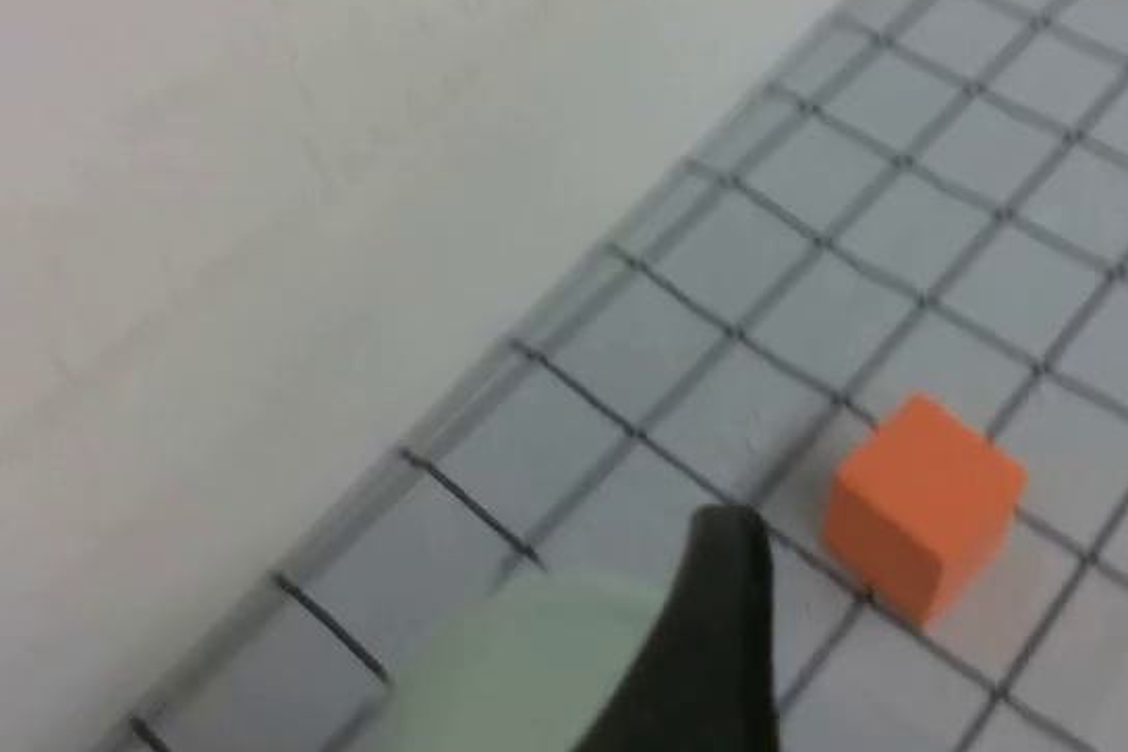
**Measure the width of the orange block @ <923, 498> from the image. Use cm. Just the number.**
5.4

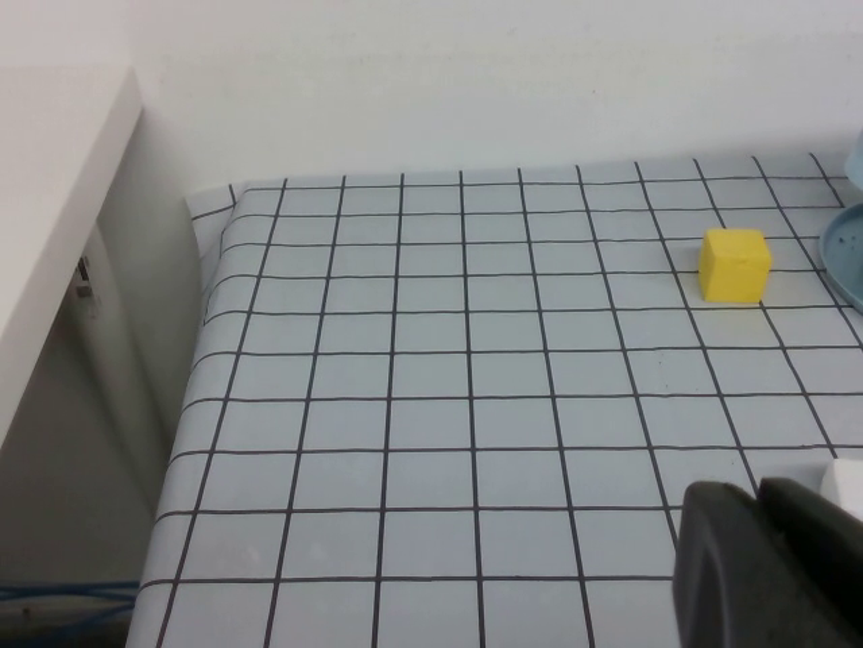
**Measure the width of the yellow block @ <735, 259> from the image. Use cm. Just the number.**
4.9

